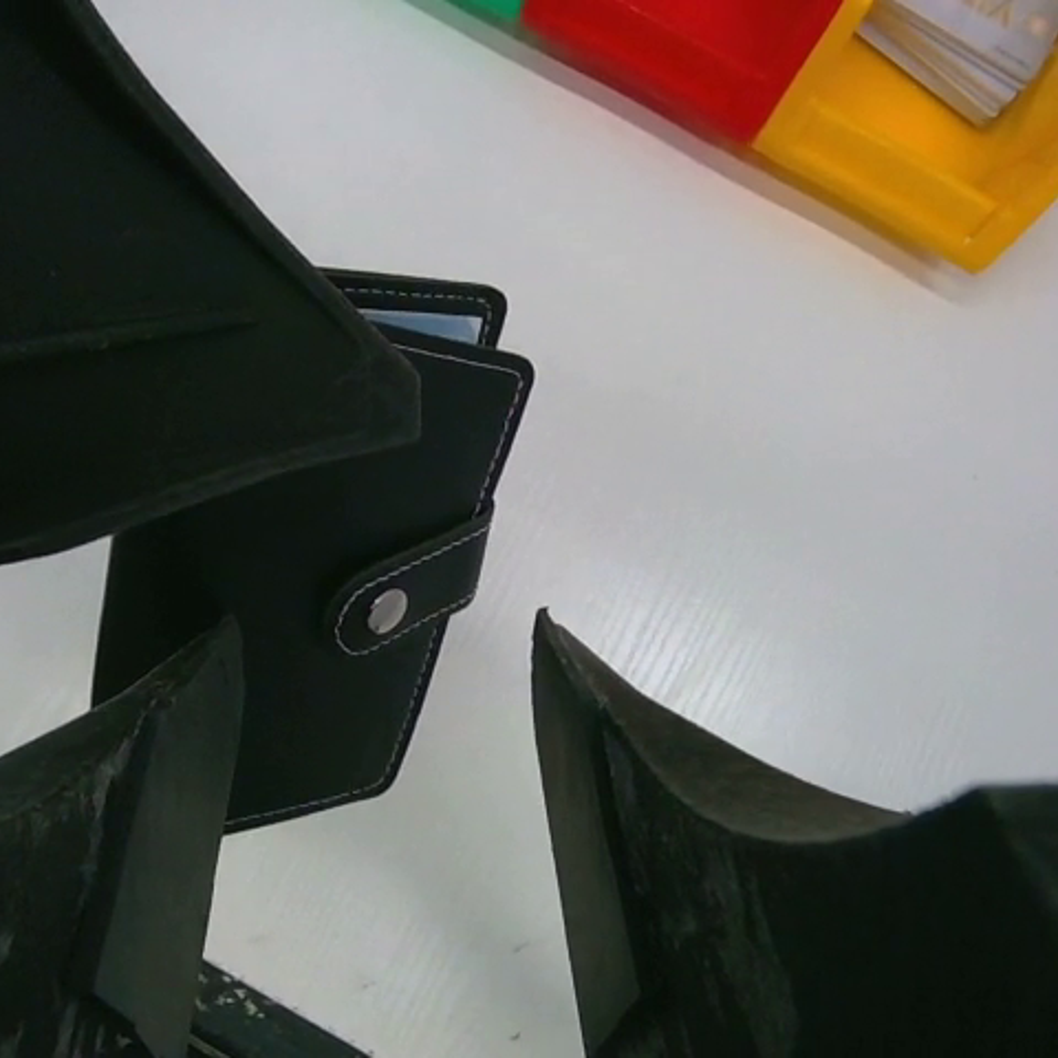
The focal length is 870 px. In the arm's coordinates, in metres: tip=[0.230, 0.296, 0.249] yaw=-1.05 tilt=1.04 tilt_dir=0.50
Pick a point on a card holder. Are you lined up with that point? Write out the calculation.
Card holder: pixel (305, 717)
Spot straight below the gripper: (385, 651)
Offset right in the image ≈ -0.016 m
Offset up in the image ≈ -0.013 m
Image right, in the arm's axes = (cos(yaw), sin(yaw)) = (cos(-1.05), sin(-1.05)) = (0.498, -0.867)
Image up, in the arm's axes = (-sin(yaw), cos(yaw)) = (0.867, 0.498)
Move = offset right · image right + offset up · image up = -0.016 · (0.498, -0.867) + (-0.013) · (0.867, 0.498) = (-0.019, 0.007) m
New position = tip + move = (0.230, 0.296) + (-0.019, 0.007) = (0.211, 0.303) m
Distance to move = √((-0.019)² + 0.007²) = 0.02025 m
Lined up (within 0.02 m)? 0.02025 ≥ 0.02, so no
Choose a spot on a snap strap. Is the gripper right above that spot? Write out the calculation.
Snap strap: pixel (408, 596)
Spot straight below the gripper: (385, 651)
Offset right in the image ≈ 0.005 m
Offset up in the image ≈ 0.010 m
Image right, in the arm's axes = (cos(yaw), sin(yaw)) = (cos(-1.05), sin(-1.05)) = (0.498, -0.867)
Image up, in the arm's axes = (-sin(yaw), cos(yaw)) = (0.867, 0.498)
Move = offset right · image right + offset up · image up = 0.005 · (0.498, -0.867) + 0.010 · (0.867, 0.498) = (0.011, 0.001) m
New position = tip + move = (0.230, 0.296) + (0.011, 0.001) = (0.241, 0.297) m
Distance to move = √(0.011² + 0.001²) = 0.011 m
Lined up (within 0.02 m)? 0.011 < 0.02, so yes
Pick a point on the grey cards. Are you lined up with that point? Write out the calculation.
Grey cards: pixel (977, 47)
Spot straight below the gripper: (385, 651)
Offset right in the image ≈ 0.276 m
Offset up in the image ≈ 0.283 m
Image right, in the arm's axes = (cos(yaw), sin(yaw)) = (cos(-1.05), sin(-1.05)) = (0.498, -0.867)
Image up, in the arm's axes = (-sin(yaw), cos(yaw)) = (0.867, 0.498)
Move = offset right · image right + offset up · image up = 0.276 · (0.498, -0.867) + 0.283 · (0.867, 0.498) = (0.383, -0.098) m
New position = tip + move = (0.230, 0.296) + (0.383, -0.098) = (0.613, 0.198) m
Distance to move = √(0.383² + (-0.098)²) = 0.395 m
Lined up (within 0.02 m)? 0.395 ≥ 0.02, so no
